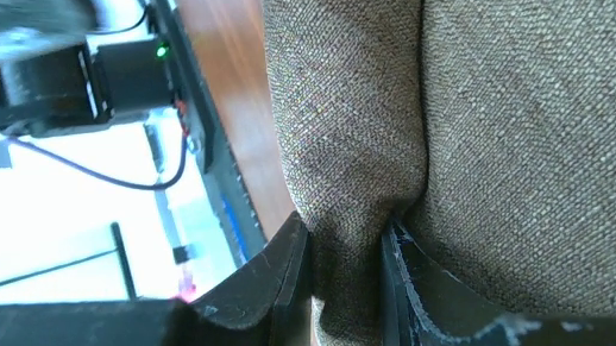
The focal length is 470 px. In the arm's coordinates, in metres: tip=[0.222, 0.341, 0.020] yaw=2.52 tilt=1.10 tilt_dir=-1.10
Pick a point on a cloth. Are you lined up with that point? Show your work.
Cloth: pixel (495, 43)
Going straight down, the gripper lands at: (371, 212)
Offset right in the picture ≈ 0.042 m
Offset up in the picture ≈ 0.062 m
Picture right, in the arm's axes = (cos(yaw), sin(yaw)) = (cos(2.52), sin(2.52)) = (-0.813, 0.582)
Picture up, in the arm's axes = (-sin(yaw), cos(yaw)) = (-0.582, -0.813)
Move = offset right * picture right + offset up * picture up = 0.042 * (-0.813, 0.582) + 0.062 * (-0.582, -0.813) = (-0.070, -0.026) m
New position = tip + move = (0.222, 0.341) + (-0.070, -0.026) = (0.152, 0.315) m
Length of the move = sqrt((-0.070)^2 + (-0.026)^2) = 0.075 m
Lined up (within 0.02 m)? 0.075 >= 0.02, so no
